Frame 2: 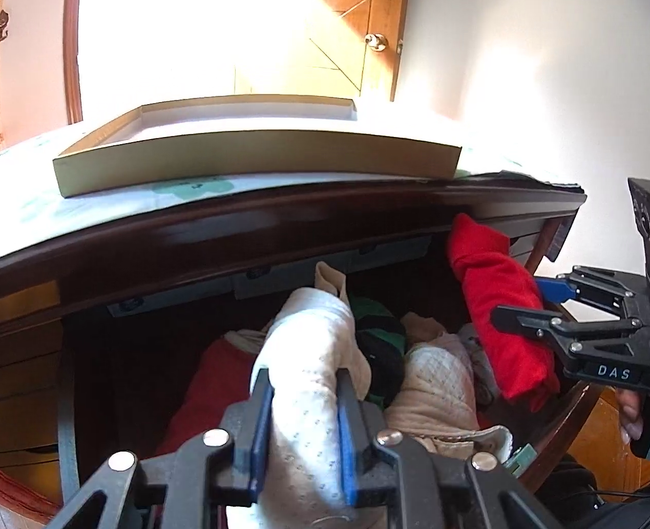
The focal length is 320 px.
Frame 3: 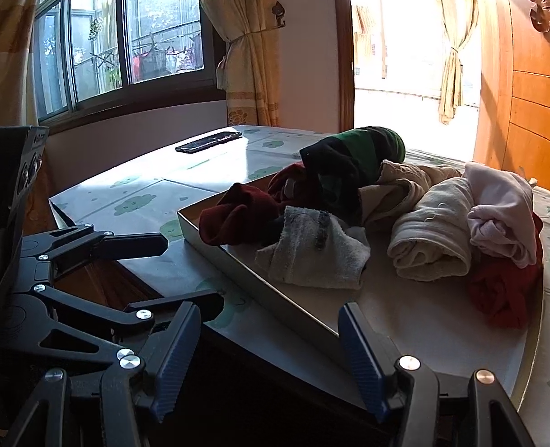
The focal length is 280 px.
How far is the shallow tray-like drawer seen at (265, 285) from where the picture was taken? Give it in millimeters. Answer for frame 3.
168
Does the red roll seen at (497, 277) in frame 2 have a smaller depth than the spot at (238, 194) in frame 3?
yes
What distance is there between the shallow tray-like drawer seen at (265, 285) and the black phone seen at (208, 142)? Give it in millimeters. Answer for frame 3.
512
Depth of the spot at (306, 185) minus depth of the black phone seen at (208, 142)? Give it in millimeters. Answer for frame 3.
-339
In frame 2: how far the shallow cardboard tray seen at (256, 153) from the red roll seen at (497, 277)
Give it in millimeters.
172
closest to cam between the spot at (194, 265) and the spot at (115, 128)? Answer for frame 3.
spot at (194, 265)
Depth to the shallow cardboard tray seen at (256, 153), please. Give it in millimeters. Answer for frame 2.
181
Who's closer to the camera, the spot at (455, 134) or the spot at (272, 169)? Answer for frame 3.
spot at (272, 169)
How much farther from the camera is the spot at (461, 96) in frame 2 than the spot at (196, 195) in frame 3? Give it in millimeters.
519
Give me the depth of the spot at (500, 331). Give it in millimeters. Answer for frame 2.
166
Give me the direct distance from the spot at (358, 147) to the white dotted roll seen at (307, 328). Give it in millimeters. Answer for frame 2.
132
